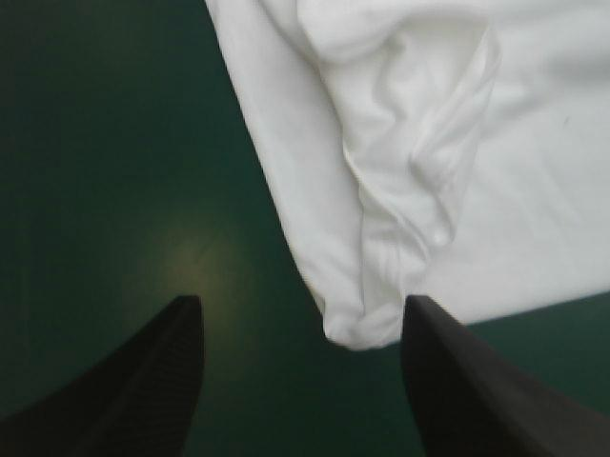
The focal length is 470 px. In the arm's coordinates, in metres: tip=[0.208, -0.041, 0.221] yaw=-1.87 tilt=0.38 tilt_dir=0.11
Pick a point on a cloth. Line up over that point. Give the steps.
Cloth: at (374, 99)
Where the gripper would land: (342, 259)
Offset right in the picture ≈ 0.019 m
Offset up in the picture ≈ 0.081 m
Picture right, in the arm's axes = (cos(yaw), sin(yaw)) = (cos(-1.87), sin(-1.87)) = (-0.295, -0.956)
Picture up, in the arm's axes = (-sin(yaw), cos(yaw)) = (0.956, -0.295)
Move = offset right × picture right + offset up × picture up = 0.019 × (-0.295, -0.956) + 0.081 × (0.956, -0.295) = (0.072, -0.042) m
Target = tip + move = (0.208, -0.041) + (0.072, -0.042) = (0.280, -0.083) m
Distance to move = √(0.072² + (-0.042)²) = 0.083 m
Lined up before moving (within 0.02 m)? 0.083 ≥ 0.02, so no
